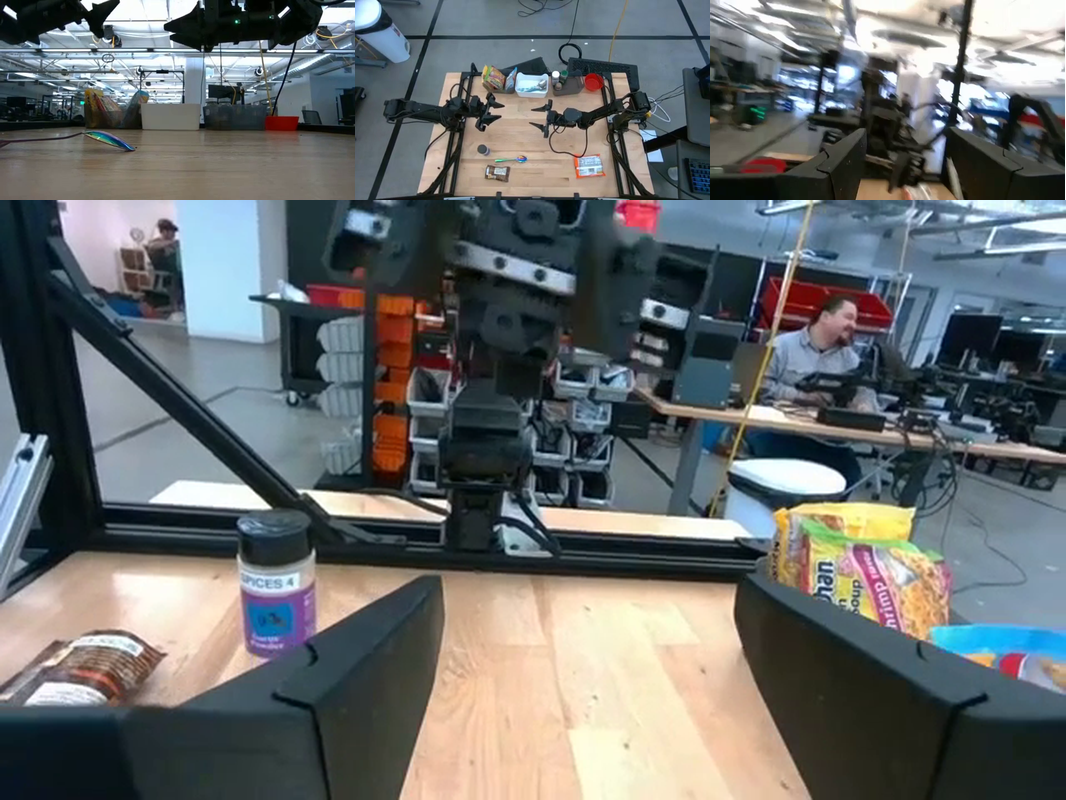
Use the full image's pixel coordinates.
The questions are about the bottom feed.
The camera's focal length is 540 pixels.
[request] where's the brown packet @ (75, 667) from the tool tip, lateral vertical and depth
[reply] left: 287 millimeters, down: 149 millimeters and forward: 169 millimeters
